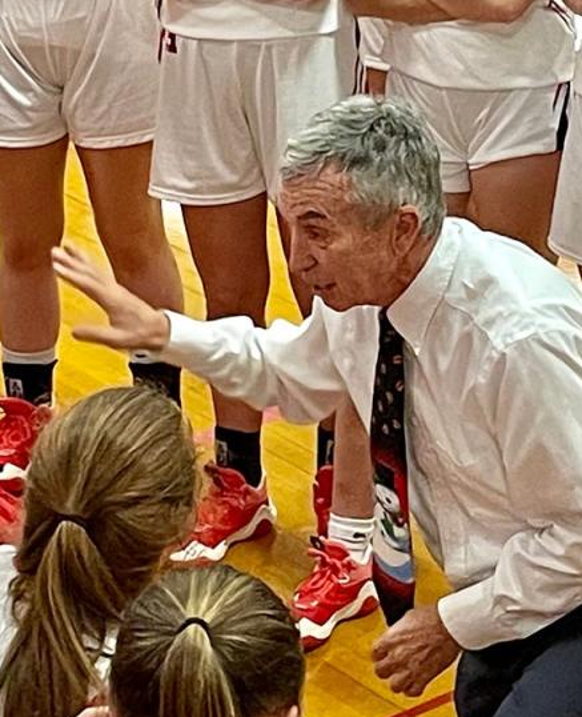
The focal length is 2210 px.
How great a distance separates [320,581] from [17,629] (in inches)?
70.0

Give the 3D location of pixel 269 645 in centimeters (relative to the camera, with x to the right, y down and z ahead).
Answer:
(-2, 32, 245)

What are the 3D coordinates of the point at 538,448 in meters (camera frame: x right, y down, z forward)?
(0.37, 0.13, 3.32)

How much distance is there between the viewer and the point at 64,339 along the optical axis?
5.77 meters

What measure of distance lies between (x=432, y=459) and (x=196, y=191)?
1.26 metres

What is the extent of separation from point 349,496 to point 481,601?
47.7 inches

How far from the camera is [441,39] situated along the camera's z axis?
4.44 metres

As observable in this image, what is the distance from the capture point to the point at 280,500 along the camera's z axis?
5049 mm

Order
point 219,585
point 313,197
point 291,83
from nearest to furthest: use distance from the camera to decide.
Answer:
point 219,585 → point 313,197 → point 291,83

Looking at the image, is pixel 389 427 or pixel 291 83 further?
pixel 291 83

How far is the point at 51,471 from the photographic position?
2.90 meters

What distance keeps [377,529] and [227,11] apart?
130cm

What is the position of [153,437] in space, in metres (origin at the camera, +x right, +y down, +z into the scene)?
(-0.18, 0.11, 2.95)

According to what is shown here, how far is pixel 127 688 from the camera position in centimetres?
244

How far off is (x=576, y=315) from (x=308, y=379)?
0.57 meters

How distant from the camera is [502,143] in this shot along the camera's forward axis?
4.45m

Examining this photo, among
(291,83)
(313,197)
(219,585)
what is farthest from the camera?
(291,83)

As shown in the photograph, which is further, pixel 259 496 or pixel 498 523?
pixel 259 496

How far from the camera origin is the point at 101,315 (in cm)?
585

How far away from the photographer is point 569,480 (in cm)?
330

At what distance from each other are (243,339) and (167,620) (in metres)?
1.34

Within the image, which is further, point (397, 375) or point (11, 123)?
point (11, 123)

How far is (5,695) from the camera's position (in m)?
2.83
